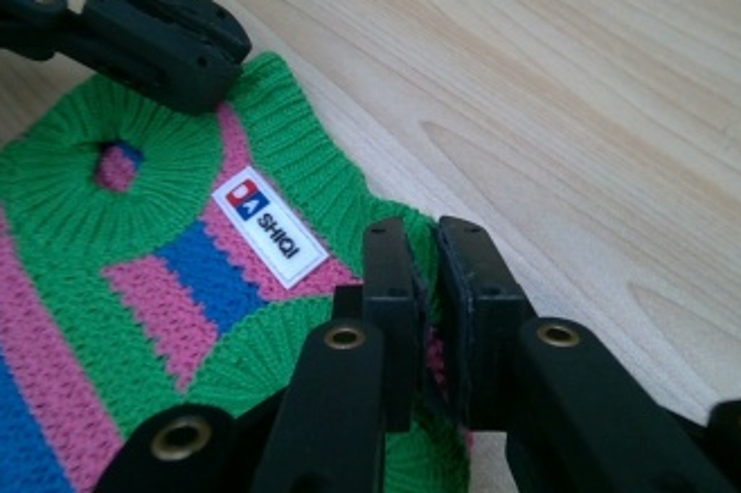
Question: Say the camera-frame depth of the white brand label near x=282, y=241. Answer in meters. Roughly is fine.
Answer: 0.13 m

